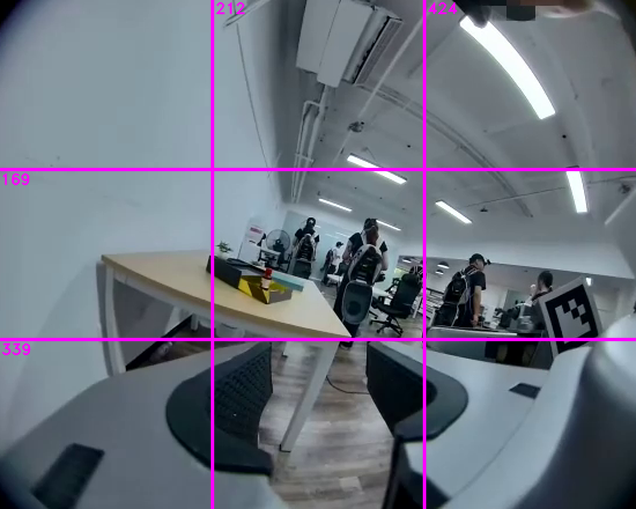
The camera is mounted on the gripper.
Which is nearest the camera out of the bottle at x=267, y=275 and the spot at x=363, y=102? The bottle at x=267, y=275.
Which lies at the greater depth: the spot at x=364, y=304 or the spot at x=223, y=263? The spot at x=364, y=304.
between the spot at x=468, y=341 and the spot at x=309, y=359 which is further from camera The spot at x=309, y=359.
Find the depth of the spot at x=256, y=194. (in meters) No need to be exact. About 2.7 m.
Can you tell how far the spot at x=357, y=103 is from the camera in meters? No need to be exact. About 2.5 m.
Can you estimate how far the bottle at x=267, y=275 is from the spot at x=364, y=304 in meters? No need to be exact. About 1.4 m.
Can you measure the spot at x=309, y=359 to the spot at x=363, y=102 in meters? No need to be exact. About 3.9 m.
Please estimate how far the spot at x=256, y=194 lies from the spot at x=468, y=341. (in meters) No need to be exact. About 3.0 m.
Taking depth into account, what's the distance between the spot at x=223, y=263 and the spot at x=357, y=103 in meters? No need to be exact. About 3.4 m.
